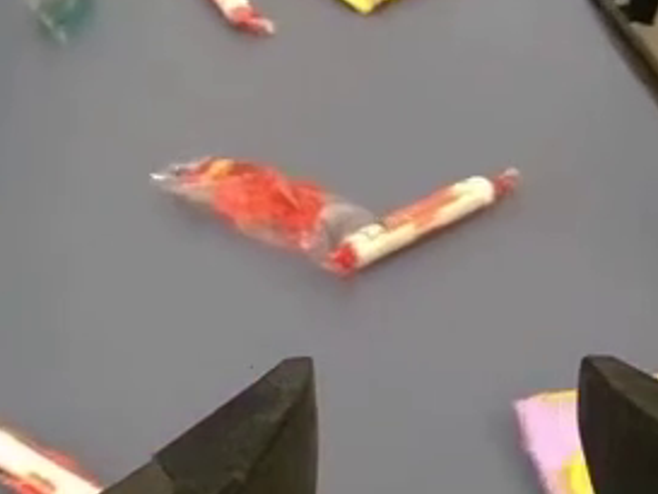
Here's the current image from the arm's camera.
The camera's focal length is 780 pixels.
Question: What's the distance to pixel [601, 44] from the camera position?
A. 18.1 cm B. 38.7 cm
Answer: B. 38.7 cm

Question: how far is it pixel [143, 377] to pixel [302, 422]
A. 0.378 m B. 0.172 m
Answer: B. 0.172 m

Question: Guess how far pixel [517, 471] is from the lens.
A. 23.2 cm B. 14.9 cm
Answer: A. 23.2 cm

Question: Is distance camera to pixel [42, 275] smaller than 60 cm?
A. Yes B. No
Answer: A. Yes

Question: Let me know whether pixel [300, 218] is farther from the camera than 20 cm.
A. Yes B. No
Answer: A. Yes

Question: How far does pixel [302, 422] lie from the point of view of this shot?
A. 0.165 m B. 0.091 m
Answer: B. 0.091 m

